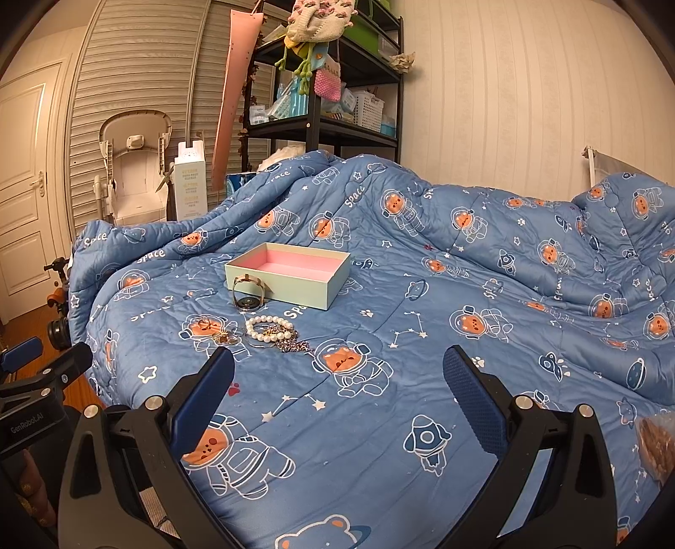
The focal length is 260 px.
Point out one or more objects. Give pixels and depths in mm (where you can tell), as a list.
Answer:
- watch (249, 292): 446 mm
- ring (206, 323)
- quilt (464, 296): 439 mm
- pearl bracelet (270, 328)
- pale green box (291, 277): 408 mm

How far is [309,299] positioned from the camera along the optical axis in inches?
16.28

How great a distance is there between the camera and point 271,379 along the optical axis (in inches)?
10.41

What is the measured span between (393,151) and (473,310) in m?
1.369

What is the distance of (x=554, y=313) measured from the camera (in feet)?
1.296

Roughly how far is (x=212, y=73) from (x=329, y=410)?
2.112 m

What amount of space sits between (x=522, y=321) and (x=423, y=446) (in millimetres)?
298

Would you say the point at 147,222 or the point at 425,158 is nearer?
the point at 147,222

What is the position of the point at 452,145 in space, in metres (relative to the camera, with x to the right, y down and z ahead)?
(0.669, -0.733, 1.264)

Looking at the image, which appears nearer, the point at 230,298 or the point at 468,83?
the point at 230,298

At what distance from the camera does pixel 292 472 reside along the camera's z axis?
0.162m

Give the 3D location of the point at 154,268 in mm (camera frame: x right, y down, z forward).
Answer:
(-398, -8, 464)

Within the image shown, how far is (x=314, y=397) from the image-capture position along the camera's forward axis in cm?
24.8

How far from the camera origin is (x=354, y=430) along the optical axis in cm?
21.0

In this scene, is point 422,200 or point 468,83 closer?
point 422,200

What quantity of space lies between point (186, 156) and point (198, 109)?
1.092 meters

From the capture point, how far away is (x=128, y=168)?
107.8 cm

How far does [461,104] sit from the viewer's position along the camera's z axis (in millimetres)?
1133
